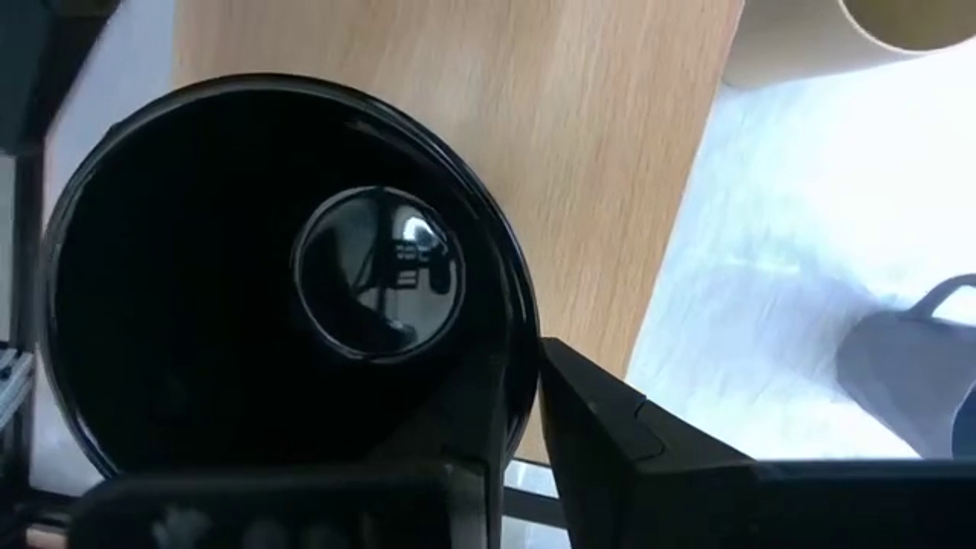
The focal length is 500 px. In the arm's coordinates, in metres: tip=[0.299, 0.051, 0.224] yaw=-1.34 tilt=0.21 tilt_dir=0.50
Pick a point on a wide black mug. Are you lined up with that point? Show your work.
Wide black mug: at (275, 290)
Spot straight below the gripper: (524, 285)
Offset right in the image ≈ -0.088 m
Offset up in the image ≈ 0.003 m
Image right, in the arm's axes = (cos(yaw), sin(yaw)) = (cos(-1.34), sin(-1.34)) = (0.229, -0.973)
Image up, in the arm's axes = (-sin(yaw), cos(yaw)) = (0.973, 0.229)
Move = offset right × image right + offset up × image up = -0.088 × (0.229, -0.973) + 0.003 × (0.973, 0.229) = (-0.017, 0.086) m
New position = tip + move = (0.299, 0.051) + (-0.017, 0.086) = (0.282, 0.137) m
Length of the move = √((-0.017)² + 0.086²) = 0.088 m
Lined up (within 0.02 m)? 0.088 ≥ 0.02, so no
